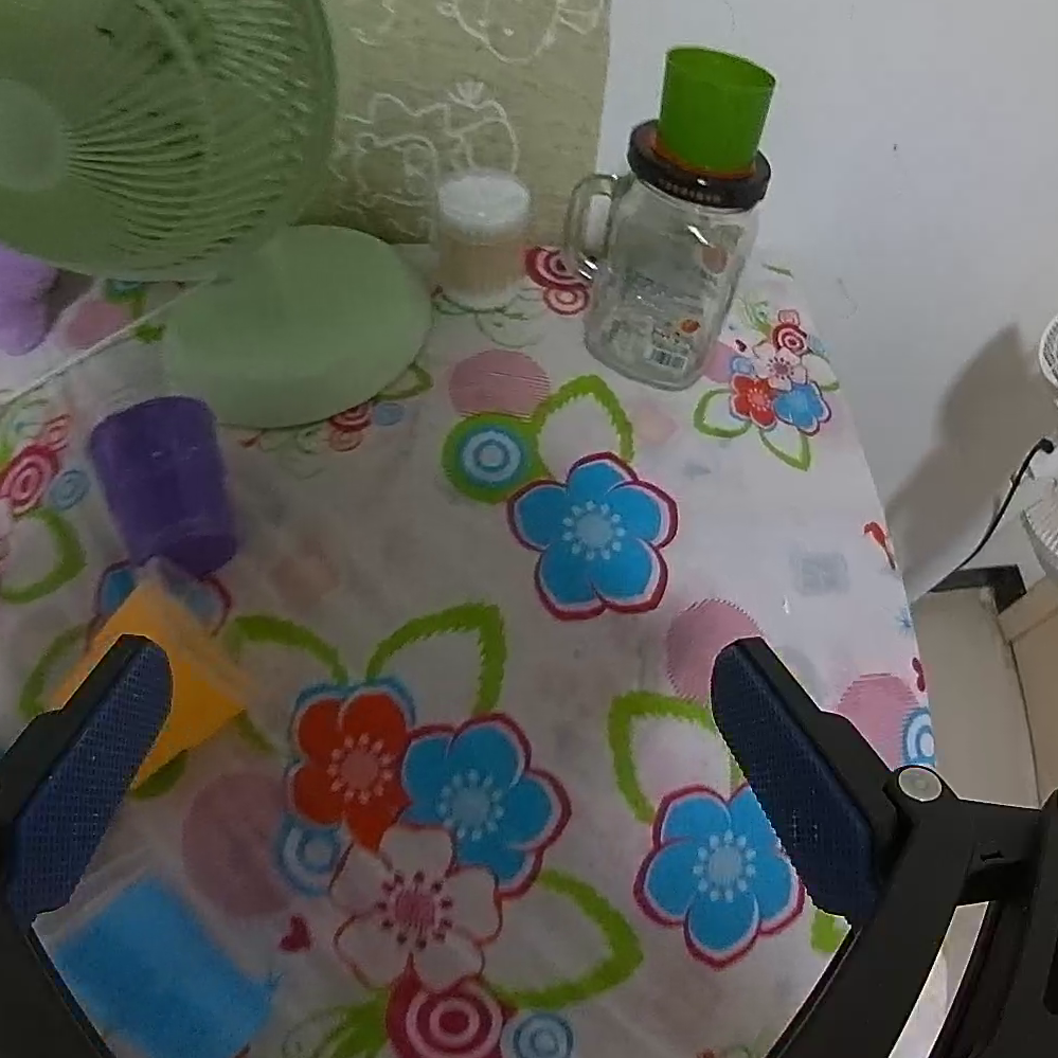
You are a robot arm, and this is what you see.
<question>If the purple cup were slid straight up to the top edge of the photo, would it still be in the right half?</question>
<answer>no</answer>
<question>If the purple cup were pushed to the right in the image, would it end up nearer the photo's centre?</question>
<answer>yes</answer>
